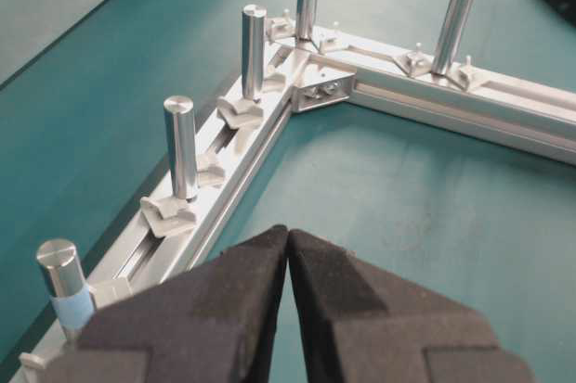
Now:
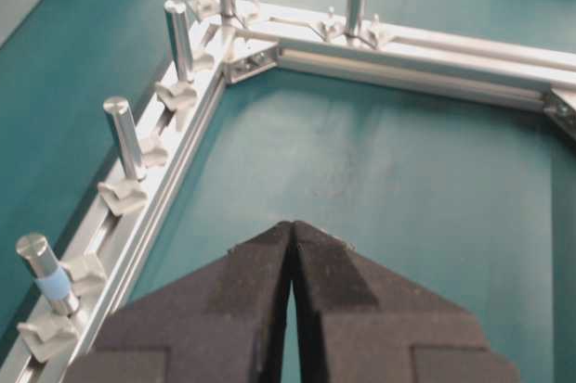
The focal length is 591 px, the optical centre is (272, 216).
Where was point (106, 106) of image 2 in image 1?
[167, 103]
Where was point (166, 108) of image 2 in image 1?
[227, 125]
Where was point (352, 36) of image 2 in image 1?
[440, 75]
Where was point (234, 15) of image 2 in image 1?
[310, 39]
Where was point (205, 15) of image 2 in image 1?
[278, 36]
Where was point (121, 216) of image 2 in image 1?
[162, 239]
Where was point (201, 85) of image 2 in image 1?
[267, 107]
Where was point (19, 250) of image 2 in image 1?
[39, 257]
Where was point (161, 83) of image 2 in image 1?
[225, 98]
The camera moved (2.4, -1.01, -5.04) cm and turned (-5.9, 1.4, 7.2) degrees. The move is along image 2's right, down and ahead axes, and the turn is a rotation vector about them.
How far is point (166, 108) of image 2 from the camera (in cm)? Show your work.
In image 1: (227, 125)
Lens distortion: small
Corrected for the turn = (227, 125) rotated by (5.9, -1.4, -7.2) degrees = (196, 69)
Parallax in y = 69 - 108 = -39 px
Pixels from centre = 69 - 216 = -147 px
Depth = (focal length * move down - pixels from centre * move ahead) / parallax = (591 * (-1.01) - (-147) * (-5.04)) / (-39) = (-596.91 - 740.88) / (-39) = -1337.79 / (-39) = 34.3 cm
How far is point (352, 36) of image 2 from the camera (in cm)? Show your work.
In image 1: (440, 75)
Lens distortion: small
Corrected for the turn = (440, 75) rotated by (5.9, -1.4, -7.2) degrees = (406, -10)
Parallax in x = 406 - 352 = 54 px
Pixels from centre = 406 - 272 = 134 px
Depth = (focal length * move right - pixels from centre * move ahead) / parallax = (591 * 2.4 - 134 * (-5.04)) / 54 = (1418.4 - (-675.36)) / 54 = 2093.76 / 54 = 38.8 cm
